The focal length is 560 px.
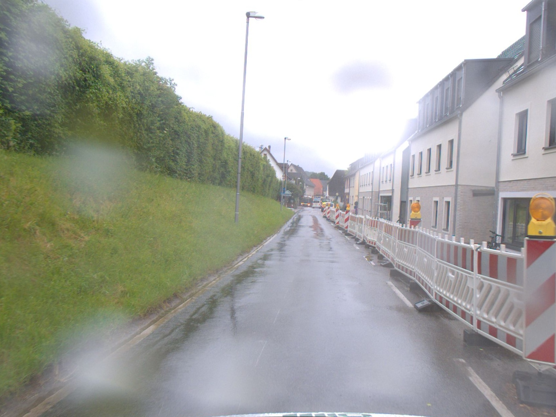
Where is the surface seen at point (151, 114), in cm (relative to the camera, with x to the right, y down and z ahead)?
(-460, -324, 2054)

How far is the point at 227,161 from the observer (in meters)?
38.2

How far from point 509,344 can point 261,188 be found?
6099 centimetres

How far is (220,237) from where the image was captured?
16.2 metres

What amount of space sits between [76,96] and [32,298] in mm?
9200

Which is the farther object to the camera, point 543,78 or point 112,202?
point 543,78

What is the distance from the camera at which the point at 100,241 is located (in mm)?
8298

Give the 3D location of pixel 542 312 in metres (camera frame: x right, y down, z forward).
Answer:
(2.29, 0.86, 4.78)

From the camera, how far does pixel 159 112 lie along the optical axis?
21802 millimetres

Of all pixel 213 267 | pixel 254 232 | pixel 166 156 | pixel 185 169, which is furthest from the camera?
pixel 185 169

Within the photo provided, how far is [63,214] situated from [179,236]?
4583 millimetres

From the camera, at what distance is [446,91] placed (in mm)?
29624

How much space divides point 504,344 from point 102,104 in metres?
12.1

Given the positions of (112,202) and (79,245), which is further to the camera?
(112,202)

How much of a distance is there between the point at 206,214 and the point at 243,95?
5778 millimetres

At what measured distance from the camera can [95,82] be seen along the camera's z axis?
47.8 feet

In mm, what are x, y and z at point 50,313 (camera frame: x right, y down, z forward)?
(-2296, 1014, 5753)

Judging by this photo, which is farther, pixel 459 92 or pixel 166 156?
pixel 459 92

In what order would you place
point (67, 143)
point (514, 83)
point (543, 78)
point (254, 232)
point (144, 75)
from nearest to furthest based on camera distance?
1. point (67, 143)
2. point (543, 78)
3. point (514, 83)
4. point (144, 75)
5. point (254, 232)

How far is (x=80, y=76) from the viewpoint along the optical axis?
1384cm

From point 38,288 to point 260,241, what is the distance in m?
15.3

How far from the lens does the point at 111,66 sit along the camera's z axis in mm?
16612

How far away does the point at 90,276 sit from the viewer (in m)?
7.10
